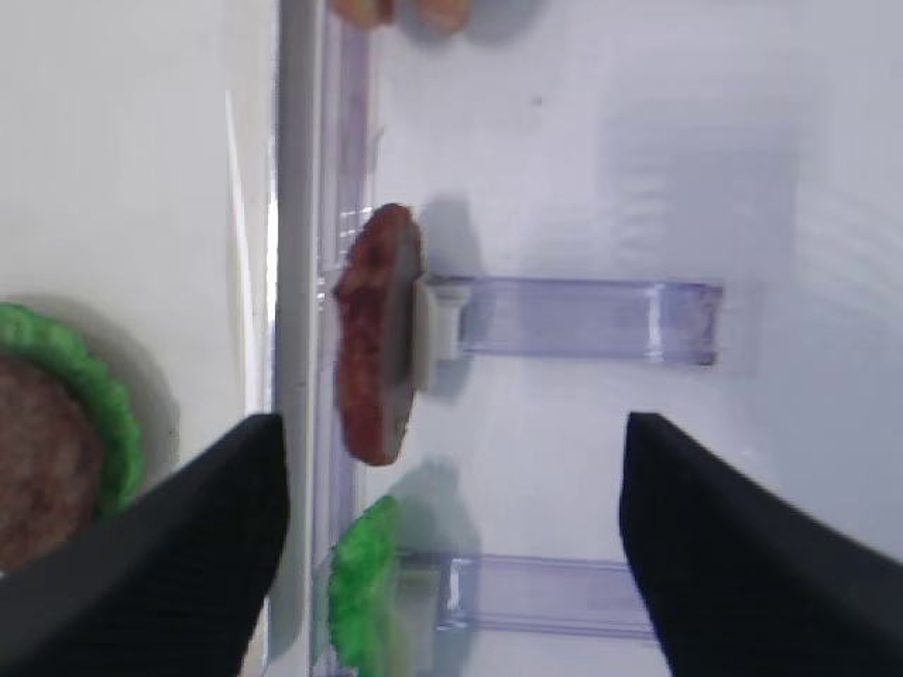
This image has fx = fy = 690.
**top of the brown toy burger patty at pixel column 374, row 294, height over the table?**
9.5cm.

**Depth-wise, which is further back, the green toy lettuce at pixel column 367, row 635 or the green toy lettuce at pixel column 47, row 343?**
The green toy lettuce at pixel column 47, row 343.

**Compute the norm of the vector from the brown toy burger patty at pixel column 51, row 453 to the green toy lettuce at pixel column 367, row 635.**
14.3cm.

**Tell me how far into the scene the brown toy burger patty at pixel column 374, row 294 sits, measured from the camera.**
20.4cm.

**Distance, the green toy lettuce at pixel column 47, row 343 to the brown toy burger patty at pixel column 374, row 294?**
17.1cm.

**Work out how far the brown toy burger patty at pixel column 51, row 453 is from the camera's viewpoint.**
27.0cm.

